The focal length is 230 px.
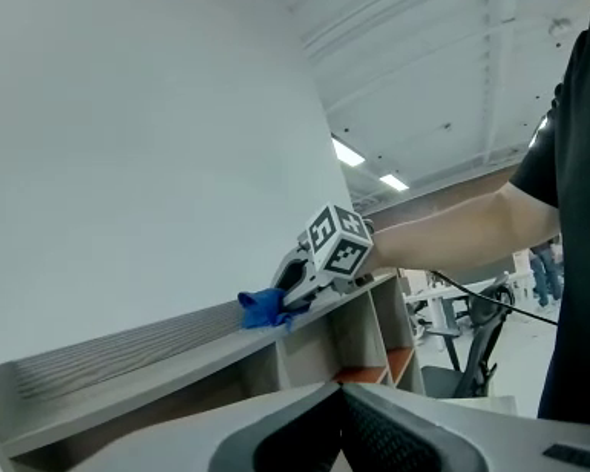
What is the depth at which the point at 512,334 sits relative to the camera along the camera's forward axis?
6.016 ft

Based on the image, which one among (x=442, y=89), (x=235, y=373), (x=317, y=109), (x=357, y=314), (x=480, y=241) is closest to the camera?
(x=480, y=241)

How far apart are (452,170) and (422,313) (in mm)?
3323

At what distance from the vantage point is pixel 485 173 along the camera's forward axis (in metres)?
4.157

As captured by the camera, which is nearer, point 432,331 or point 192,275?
point 192,275

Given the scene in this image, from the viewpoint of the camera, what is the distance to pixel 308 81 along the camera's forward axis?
103.1 centimetres

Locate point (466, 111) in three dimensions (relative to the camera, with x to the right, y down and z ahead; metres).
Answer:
(2.210, -1.789, 2.453)

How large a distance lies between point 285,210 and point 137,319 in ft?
1.368

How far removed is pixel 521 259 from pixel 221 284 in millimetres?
3035

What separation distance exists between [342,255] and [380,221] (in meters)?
5.629

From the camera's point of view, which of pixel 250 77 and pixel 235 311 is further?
pixel 250 77

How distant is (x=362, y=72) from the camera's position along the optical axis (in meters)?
1.842

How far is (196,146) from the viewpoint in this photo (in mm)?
467

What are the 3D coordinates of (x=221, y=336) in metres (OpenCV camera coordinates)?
(-0.124, 0.160, 0.355)

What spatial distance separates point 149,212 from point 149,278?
10.6 centimetres

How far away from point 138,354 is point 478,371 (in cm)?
141.1

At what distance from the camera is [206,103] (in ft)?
1.703

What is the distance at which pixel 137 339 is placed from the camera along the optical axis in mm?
268

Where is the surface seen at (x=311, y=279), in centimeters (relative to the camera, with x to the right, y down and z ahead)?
(2.5, 6.7, 35.2)

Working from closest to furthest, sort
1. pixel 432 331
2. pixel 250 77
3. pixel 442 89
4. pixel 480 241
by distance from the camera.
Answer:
pixel 480 241 < pixel 250 77 < pixel 432 331 < pixel 442 89

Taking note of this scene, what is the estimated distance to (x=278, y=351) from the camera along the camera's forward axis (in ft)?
0.938

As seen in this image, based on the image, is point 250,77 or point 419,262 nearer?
point 419,262

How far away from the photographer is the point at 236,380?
35.3 centimetres
